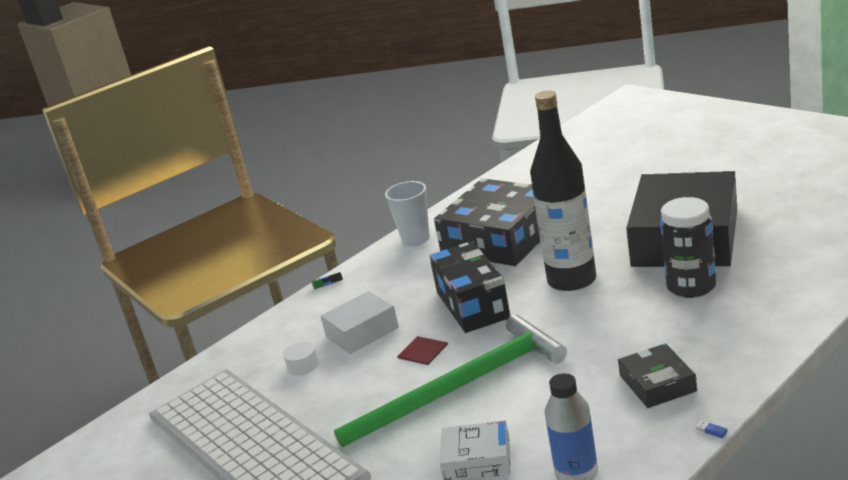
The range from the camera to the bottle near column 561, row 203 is 5.2 feet.
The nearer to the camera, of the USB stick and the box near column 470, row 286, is the USB stick.
